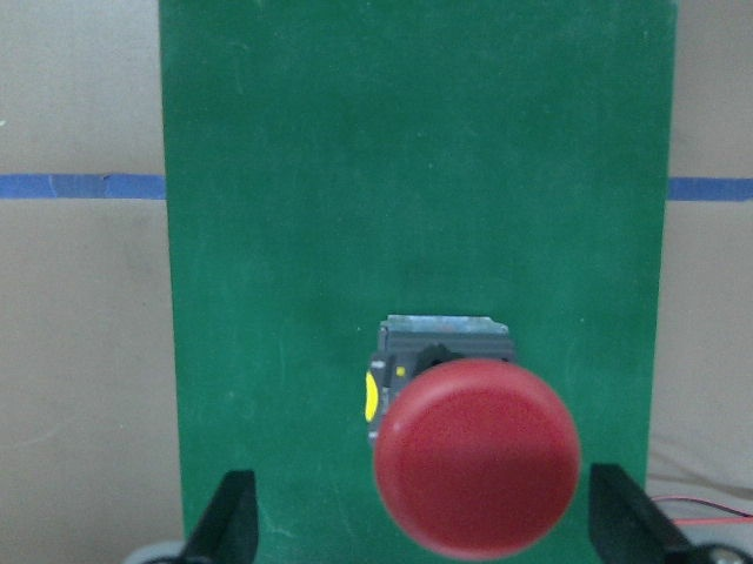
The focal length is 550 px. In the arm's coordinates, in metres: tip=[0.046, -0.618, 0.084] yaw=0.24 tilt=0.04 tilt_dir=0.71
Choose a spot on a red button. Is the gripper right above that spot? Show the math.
Red button: at (477, 451)
Where the gripper would land: (419, 478)
Gap right in the image: about 0.011 m
Gap up in the image: about 0.020 m
Image right, in the arm's axes = (cos(yaw), sin(yaw)) = (cos(0.24), sin(0.24)) = (0.971, 0.238)
Image up, in the arm's axes = (-sin(yaw), cos(yaw)) = (-0.238, 0.971)
Move = gap right * image right + gap up * image up = 0.011 * (0.971, 0.238) + 0.020 * (-0.238, 0.971) = (0.006, 0.022) m
New position = tip + move = (0.046, -0.618) + (0.006, 0.022) = (0.052, -0.596) m
Distance to move = sqrt(0.006^2 + 0.022^2) = 0.023 m
Lined up (within 0.02 m)? 0.023 >= 0.02, so no
